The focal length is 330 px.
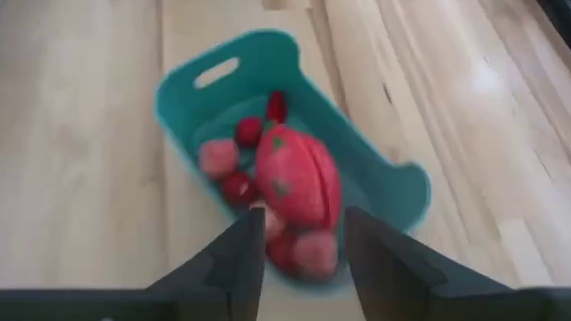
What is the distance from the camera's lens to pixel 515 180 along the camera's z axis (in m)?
0.254

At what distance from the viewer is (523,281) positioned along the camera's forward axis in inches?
8.70

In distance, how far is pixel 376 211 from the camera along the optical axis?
21.1cm

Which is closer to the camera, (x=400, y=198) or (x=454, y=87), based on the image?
(x=400, y=198)

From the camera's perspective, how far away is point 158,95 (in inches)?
7.13

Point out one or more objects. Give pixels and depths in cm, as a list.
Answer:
- teal tupperware [381, 181]: 20.4 cm

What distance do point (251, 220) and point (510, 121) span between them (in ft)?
0.907

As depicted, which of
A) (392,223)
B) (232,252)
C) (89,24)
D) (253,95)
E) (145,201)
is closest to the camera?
(232,252)

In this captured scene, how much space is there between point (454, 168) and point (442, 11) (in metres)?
0.174

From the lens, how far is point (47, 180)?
21.2 cm

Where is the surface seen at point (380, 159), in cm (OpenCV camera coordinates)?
(5.8, 0.0, 20.0)

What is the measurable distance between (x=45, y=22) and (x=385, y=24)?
0.300m

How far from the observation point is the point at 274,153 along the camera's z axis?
0.184m

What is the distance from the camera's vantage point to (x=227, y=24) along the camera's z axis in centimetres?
28.8

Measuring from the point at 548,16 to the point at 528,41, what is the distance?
5.0 cm

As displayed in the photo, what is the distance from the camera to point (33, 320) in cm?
3.4

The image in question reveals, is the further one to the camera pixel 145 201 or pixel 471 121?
pixel 471 121

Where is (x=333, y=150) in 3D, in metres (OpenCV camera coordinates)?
(0.034, -0.007, 0.232)
